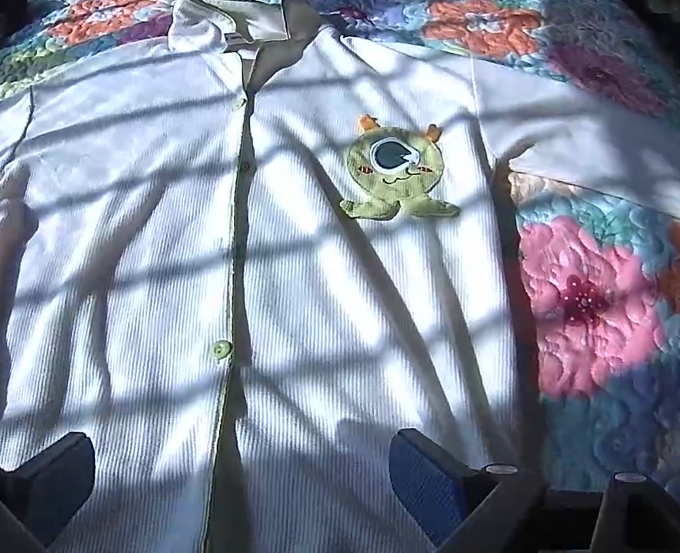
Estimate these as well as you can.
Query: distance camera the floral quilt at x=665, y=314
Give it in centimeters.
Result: about 46 centimeters
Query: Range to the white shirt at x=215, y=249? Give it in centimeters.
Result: about 49 centimeters
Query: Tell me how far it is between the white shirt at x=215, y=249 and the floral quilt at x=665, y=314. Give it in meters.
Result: about 0.40 meters
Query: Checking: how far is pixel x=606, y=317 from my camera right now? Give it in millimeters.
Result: about 462 millimeters
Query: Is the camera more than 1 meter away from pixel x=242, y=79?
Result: no
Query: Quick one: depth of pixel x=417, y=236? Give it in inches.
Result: about 20 inches
